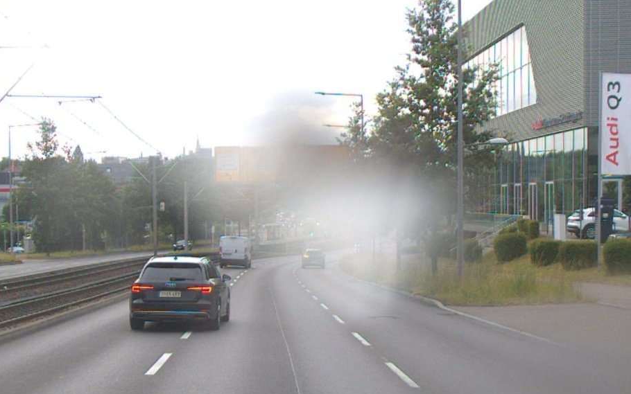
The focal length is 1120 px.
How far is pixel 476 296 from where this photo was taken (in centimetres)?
3269

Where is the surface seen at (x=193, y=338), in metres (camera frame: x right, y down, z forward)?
(-2.17, 2.42, 19.84)

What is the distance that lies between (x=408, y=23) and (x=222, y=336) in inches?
997

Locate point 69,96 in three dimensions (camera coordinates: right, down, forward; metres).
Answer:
(-7.23, -2.82, 32.93)

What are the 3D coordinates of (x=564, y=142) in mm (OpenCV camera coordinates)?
(17717, -3651, 80397)

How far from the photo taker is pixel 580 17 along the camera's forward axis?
75.3 metres

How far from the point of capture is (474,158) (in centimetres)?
4216

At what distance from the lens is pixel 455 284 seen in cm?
3650

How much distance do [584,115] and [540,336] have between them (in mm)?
55930

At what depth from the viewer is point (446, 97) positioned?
43.4 metres

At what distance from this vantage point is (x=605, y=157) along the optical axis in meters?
46.9

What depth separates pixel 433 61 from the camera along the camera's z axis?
4351cm

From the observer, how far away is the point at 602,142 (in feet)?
154

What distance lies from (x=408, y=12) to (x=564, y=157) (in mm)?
39680

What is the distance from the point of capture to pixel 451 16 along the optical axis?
146 feet
